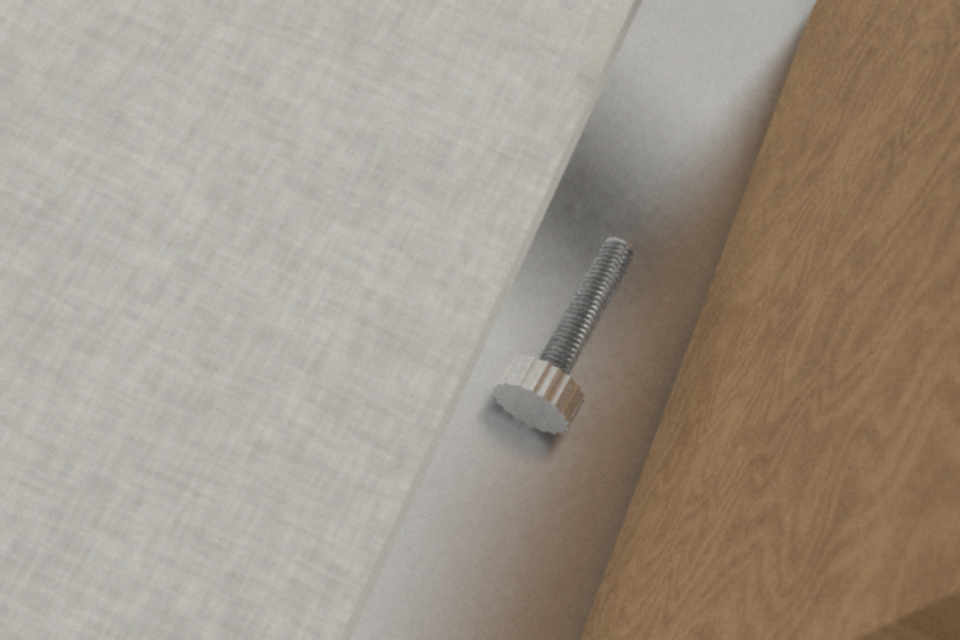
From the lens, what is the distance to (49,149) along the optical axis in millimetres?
1096

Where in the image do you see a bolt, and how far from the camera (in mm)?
(547, 377), 344 mm

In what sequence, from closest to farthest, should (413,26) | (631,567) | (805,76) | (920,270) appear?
(920,270), (631,567), (805,76), (413,26)

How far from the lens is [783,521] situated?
21.6cm

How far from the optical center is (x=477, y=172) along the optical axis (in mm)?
1149

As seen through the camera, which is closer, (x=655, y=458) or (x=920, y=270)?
(x=920, y=270)

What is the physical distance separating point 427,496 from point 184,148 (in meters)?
0.808

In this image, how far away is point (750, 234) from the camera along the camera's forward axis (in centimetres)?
35.4

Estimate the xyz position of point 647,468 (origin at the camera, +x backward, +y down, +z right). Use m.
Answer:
(-0.354, 0.033, 0.038)

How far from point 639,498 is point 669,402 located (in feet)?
0.093

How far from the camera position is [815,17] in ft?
1.325

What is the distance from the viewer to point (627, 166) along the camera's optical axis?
39.0 centimetres

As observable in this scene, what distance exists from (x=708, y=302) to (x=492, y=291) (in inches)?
29.31

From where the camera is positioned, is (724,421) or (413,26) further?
(413,26)

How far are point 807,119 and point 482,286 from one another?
77.3 centimetres

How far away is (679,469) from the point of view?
31.3 centimetres

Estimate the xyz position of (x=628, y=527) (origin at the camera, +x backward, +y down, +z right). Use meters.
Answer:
(-0.344, 0.045, 0.033)

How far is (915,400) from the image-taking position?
181 millimetres
